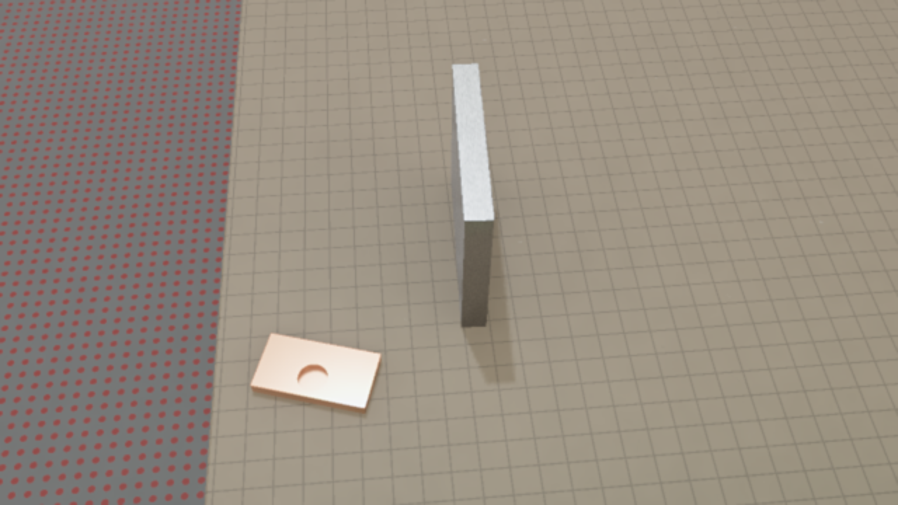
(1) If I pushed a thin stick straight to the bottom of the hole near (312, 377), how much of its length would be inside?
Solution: 0.008m
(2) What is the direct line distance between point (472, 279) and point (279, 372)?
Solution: 0.179m
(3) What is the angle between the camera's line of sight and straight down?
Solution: 38°
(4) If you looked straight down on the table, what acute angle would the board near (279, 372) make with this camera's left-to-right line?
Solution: 12°
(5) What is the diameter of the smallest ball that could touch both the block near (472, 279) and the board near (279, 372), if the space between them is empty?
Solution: 0.077m
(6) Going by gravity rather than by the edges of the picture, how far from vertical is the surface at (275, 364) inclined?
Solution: 90°
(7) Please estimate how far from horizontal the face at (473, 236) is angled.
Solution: 90°
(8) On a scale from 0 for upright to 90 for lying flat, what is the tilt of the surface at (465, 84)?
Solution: 90°
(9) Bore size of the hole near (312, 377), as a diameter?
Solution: 0.026m
